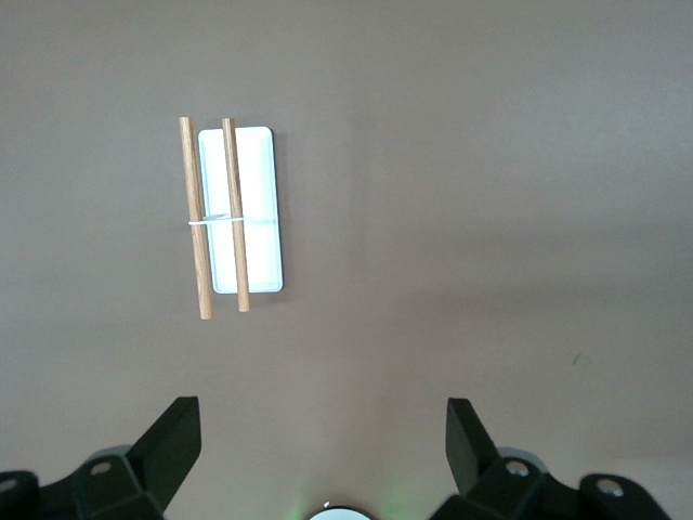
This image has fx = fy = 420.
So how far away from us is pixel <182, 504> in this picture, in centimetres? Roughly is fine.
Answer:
Estimated at 71 centimetres.
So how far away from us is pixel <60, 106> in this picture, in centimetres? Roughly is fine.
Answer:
Estimated at 60 centimetres.
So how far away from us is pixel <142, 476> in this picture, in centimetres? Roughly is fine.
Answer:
Estimated at 11 centimetres.
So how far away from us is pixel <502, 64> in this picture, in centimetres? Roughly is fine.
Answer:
Estimated at 57 centimetres.
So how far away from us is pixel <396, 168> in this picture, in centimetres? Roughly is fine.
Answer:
Estimated at 60 centimetres.
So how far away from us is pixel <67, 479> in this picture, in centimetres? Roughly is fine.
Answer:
Estimated at 11 centimetres.
